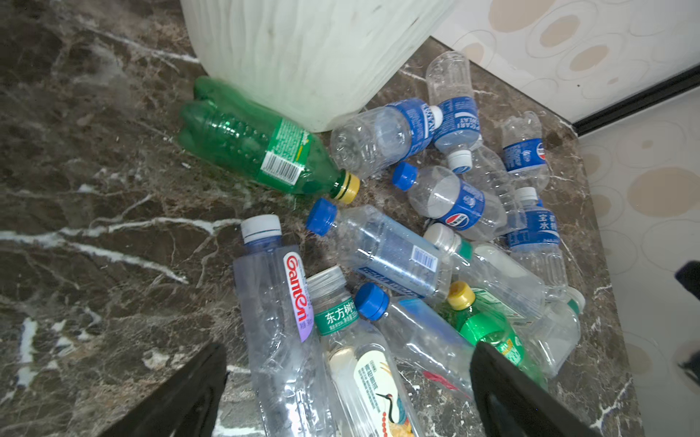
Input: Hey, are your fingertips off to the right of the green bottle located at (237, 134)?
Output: Yes
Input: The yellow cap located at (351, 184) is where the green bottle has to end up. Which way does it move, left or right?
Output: Right
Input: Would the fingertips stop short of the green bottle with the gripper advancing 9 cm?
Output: Yes
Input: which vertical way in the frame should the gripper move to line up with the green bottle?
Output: Up
